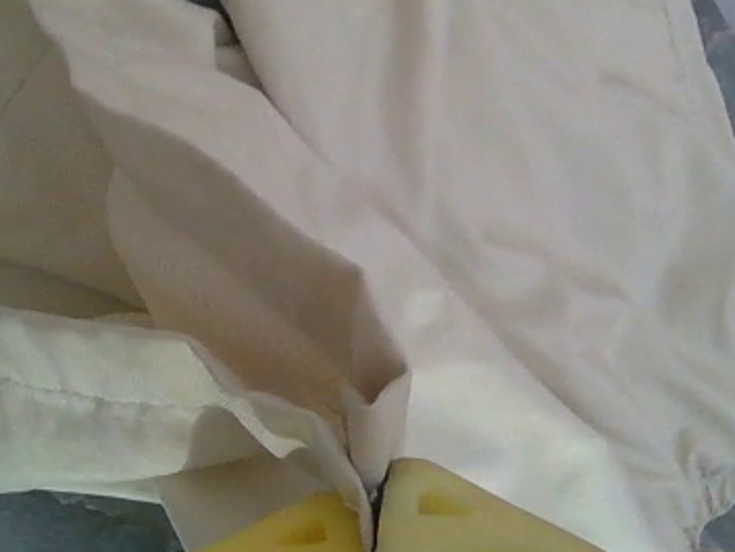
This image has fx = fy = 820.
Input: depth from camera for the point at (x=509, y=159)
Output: The point at (x=509, y=159) sits about 0.351m away.
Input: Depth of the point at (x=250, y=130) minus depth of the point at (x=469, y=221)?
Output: Around -0.098m, I think.
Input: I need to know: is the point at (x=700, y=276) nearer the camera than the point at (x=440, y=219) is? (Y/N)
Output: N
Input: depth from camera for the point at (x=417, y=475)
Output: It's 0.092m away.
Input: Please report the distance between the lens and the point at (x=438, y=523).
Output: I'd say 0.081m.
